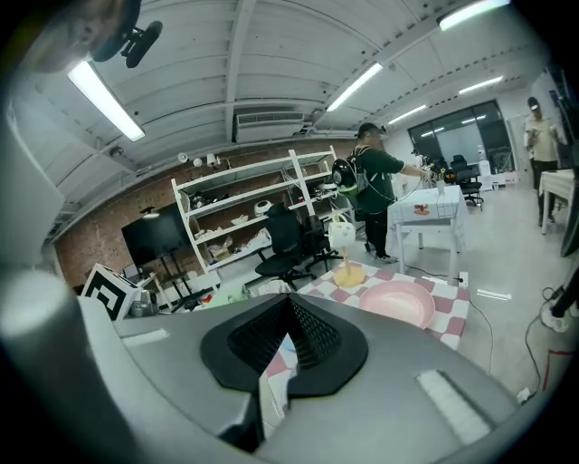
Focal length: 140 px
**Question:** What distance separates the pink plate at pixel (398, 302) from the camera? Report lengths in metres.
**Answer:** 0.357m

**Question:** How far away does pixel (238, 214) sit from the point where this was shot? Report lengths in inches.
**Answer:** 99.0in

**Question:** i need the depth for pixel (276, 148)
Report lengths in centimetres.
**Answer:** 282.5cm

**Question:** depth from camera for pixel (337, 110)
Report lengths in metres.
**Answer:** 2.533m

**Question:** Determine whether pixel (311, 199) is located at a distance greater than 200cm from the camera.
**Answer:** yes

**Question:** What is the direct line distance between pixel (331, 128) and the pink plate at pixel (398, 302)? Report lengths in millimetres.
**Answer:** 4449mm

